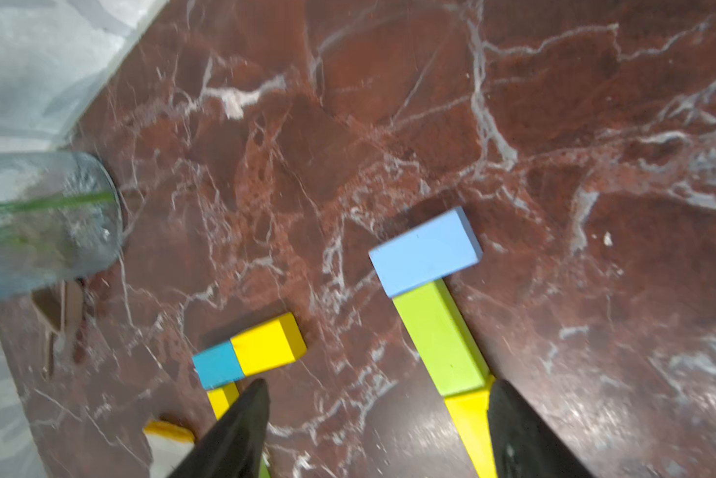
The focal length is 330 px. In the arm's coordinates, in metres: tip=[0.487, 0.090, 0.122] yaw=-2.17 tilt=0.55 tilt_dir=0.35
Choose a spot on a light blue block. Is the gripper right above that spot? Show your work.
Light blue block: at (438, 248)
Where the gripper would land: (464, 270)
Error right in the image: about -0.012 m
Error up in the image: about 0.015 m
Image right, in the arm's axes = (cos(yaw), sin(yaw)) = (cos(-2.17), sin(-2.17)) = (-0.564, -0.826)
Image up, in the arm's axes = (-sin(yaw), cos(yaw)) = (0.826, -0.564)
Move = error right * image right + error up * image up = -0.012 * (-0.564, -0.826) + 0.015 * (0.826, -0.564) = (0.019, 0.001) m
Goal = tip + move = (0.487, 0.090) + (0.019, 0.001) = (0.506, 0.091) m
Distance to move = sqrt(0.019^2 + 0.001^2) = 0.019 m
Lined up (within 0.02 m)? 0.019 < 0.02, so yes
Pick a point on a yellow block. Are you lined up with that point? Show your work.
Yellow block: at (268, 346)
Where the gripper would land: (464, 270)
Error right in the image: about -0.141 m
Error up in the image: about -0.075 m
Image right, in the arm's axes = (cos(yaw), sin(yaw)) = (cos(-2.17), sin(-2.17)) = (-0.564, -0.826)
Image up, in the arm's axes = (-sin(yaw), cos(yaw)) = (0.826, -0.564)
Move = error right * image right + error up * image up = -0.141 * (-0.564, -0.826) + (-0.075) * (0.826, -0.564) = (0.018, 0.159) m
Goal = tip + move = (0.487, 0.090) + (0.018, 0.159) = (0.505, 0.249) m
Distance to move = sqrt(0.018^2 + 0.159^2) = 0.160 m
Lined up (within 0.02 m)? 0.160 >= 0.02, so no
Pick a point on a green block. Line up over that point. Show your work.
Green block: at (431, 317)
Where the gripper would land: (464, 270)
Error right in the image: about -0.015 m
Error up in the image: about -0.025 m
Image right, in the arm's axes = (cos(yaw), sin(yaw)) = (cos(-2.17), sin(-2.17)) = (-0.564, -0.826)
Image up, in the arm's axes = (-sin(yaw), cos(yaw)) = (0.826, -0.564)
Move = error right * image right + error up * image up = -0.015 * (-0.564, -0.826) + (-0.025) * (0.826, -0.564) = (-0.012, 0.026) m
Goal = tip + move = (0.487, 0.090) + (-0.012, 0.026) = (0.475, 0.116) m
Distance to move = sqrt((-0.012)^2 + 0.026^2) = 0.029 m
Lined up before the move (within 0.02 m)? 0.029 >= 0.02, so no
